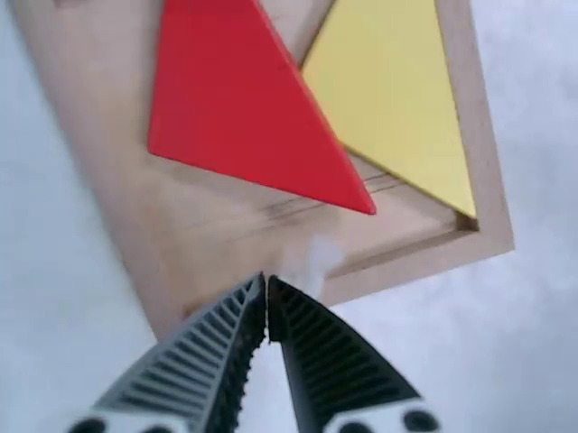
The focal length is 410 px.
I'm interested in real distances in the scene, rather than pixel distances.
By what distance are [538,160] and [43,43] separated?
0.532ft

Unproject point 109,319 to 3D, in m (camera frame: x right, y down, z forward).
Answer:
(-0.063, 0.036, 0.144)

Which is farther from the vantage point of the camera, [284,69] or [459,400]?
[459,400]

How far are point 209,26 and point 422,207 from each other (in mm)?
87

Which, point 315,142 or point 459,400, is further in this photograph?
point 459,400

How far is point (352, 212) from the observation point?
138mm

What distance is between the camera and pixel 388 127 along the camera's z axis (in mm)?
128

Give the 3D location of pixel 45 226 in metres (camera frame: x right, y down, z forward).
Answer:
(-0.081, 0.003, 0.136)

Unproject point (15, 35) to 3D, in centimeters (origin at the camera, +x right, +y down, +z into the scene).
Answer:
(-8.3, -5.5, 12.3)

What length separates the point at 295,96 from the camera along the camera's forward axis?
119mm

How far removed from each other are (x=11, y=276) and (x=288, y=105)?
0.110 metres

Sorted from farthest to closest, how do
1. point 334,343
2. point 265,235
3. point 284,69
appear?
point 265,235 > point 284,69 > point 334,343

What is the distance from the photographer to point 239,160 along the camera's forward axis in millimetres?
124

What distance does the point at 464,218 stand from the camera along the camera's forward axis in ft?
0.458

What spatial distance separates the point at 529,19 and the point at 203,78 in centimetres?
10.3

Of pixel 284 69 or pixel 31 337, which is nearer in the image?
pixel 284 69

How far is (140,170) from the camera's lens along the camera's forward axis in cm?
13.2

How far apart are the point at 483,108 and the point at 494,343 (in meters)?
0.085

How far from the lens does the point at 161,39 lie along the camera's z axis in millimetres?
118

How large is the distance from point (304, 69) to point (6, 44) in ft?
0.299

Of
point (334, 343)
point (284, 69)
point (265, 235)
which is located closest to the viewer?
point (334, 343)

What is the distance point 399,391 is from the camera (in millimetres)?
83

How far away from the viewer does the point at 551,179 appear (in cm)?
13.9
